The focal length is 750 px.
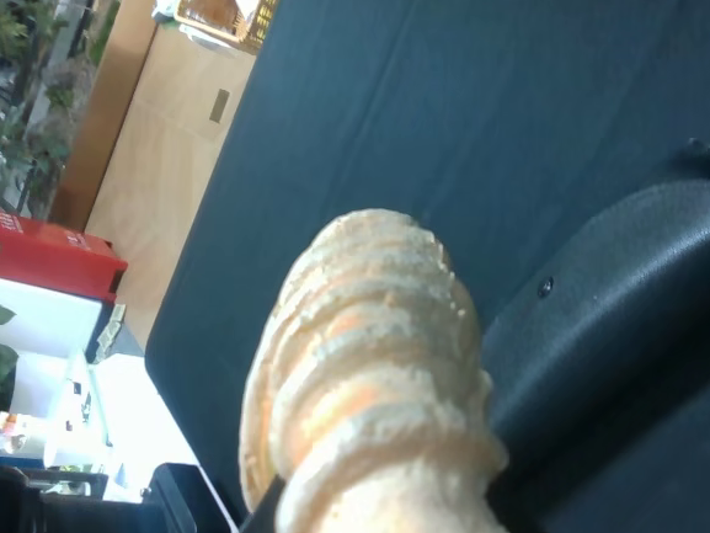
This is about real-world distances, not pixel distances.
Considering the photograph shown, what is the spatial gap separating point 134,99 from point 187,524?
344.9cm

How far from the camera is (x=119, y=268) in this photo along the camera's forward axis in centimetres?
299.1

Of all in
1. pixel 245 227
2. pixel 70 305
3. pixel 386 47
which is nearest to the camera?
pixel 386 47

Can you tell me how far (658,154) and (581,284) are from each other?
7.5cm

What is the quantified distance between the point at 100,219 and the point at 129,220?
1.275 ft

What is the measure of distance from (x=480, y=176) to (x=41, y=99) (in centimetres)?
423.9

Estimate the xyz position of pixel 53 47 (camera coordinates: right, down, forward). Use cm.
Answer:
(-163.8, -119.1, 413.7)

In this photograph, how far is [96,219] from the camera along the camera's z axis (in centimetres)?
350.6

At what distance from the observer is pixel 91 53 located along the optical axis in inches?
157.37

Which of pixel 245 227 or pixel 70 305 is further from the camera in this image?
pixel 70 305

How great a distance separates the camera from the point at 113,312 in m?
2.970

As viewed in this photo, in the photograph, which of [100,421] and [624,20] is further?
[100,421]

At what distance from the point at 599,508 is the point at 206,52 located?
2913 mm

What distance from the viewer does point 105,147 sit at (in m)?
3.759

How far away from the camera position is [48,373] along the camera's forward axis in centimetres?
225.5

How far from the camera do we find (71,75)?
4.171 metres

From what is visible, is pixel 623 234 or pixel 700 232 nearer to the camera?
pixel 700 232

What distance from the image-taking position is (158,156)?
3087mm

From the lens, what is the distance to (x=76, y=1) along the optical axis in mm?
4151

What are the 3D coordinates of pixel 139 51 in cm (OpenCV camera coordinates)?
(-105.4, -105.4, 371.7)

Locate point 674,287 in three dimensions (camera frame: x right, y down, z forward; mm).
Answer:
(115, 8, 271)

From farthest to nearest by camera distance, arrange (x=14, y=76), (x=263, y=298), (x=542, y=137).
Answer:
(x=14, y=76)
(x=263, y=298)
(x=542, y=137)

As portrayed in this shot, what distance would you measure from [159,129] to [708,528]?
3.112 metres
